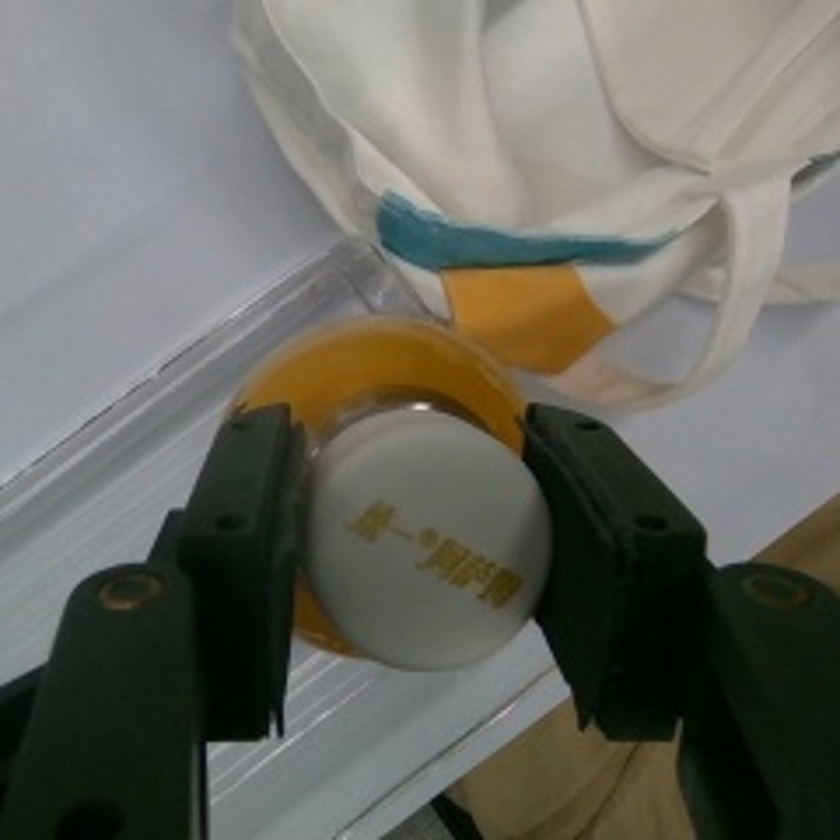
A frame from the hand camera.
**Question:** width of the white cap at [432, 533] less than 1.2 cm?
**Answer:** No.

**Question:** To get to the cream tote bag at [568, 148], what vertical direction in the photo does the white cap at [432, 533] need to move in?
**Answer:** up

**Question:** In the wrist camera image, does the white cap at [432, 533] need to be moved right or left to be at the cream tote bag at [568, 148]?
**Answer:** right

